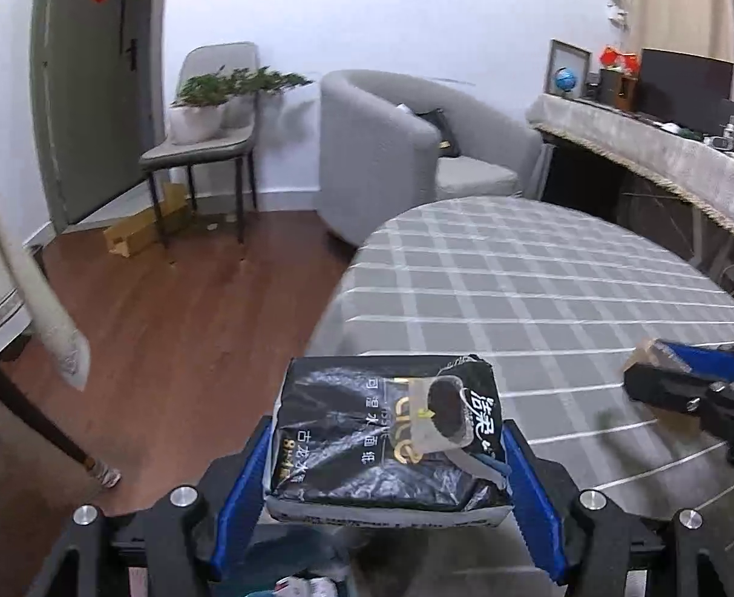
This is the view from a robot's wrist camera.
The offset in depth of point column 309, row 276 relative to point column 416, row 497 is 1160 millimeters.
The offset in depth of point column 229, row 130 relative to point column 166, row 166 is 197 millimeters.
The offset in depth of point column 97, row 161 relative to point column 536, row 511 is 1724 millimeters.
The estimated distance from point column 536, row 511 to point column 309, row 276 is 1205 millimeters.
The range from the camera to point column 383, row 366 is 119 millimeters.
Between point column 166, row 166 and point column 383, row 366, the distance is 1299 millimeters.
Straight-line distance, point column 229, row 130 to point column 97, row 161: 1298 millimeters.
